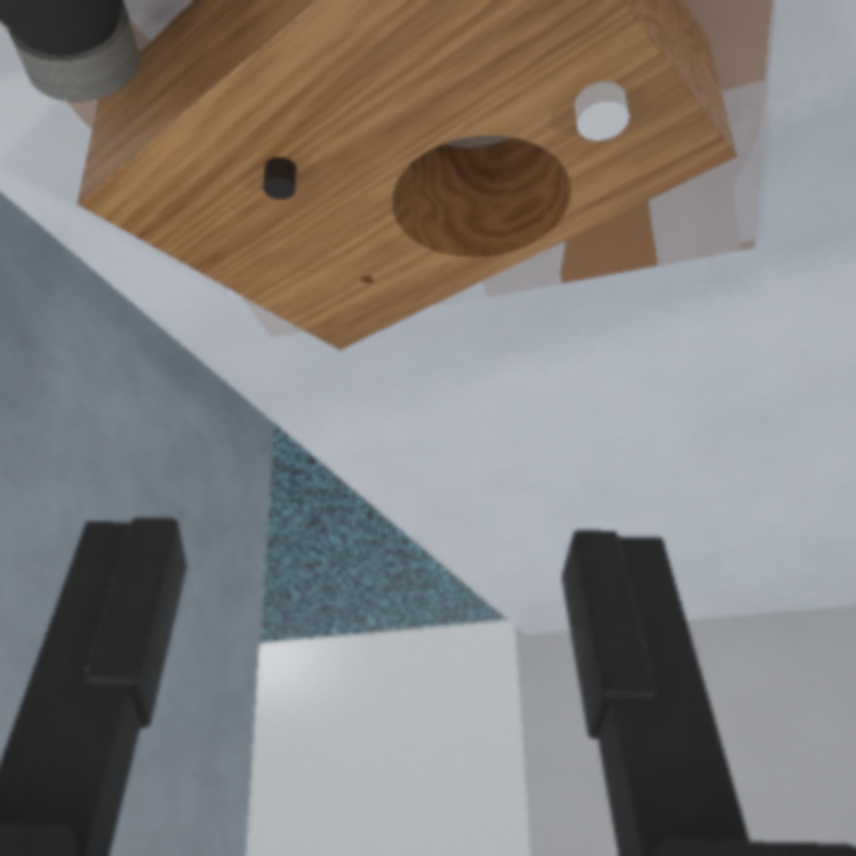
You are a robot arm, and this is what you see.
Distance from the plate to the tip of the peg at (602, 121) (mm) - 7 millimetres
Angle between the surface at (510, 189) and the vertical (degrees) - 0°
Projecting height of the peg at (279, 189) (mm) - 7 millimetres
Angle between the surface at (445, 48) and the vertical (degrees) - 90°
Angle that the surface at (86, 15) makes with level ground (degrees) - 42°
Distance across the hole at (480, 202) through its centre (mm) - 52 millimetres
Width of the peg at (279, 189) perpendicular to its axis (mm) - 9 millimetres
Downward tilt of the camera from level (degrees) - 26°
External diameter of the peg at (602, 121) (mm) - 12 millimetres
